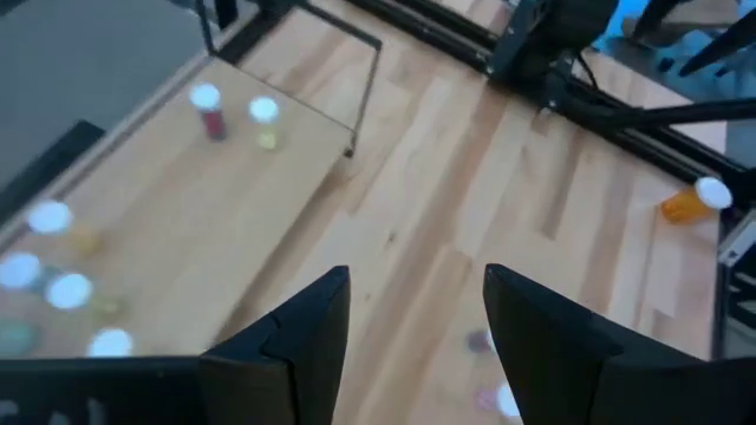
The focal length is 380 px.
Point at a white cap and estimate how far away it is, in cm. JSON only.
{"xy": [715, 195], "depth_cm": 50.5}
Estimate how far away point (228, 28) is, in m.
0.53
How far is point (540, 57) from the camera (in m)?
0.55
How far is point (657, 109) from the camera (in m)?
0.53
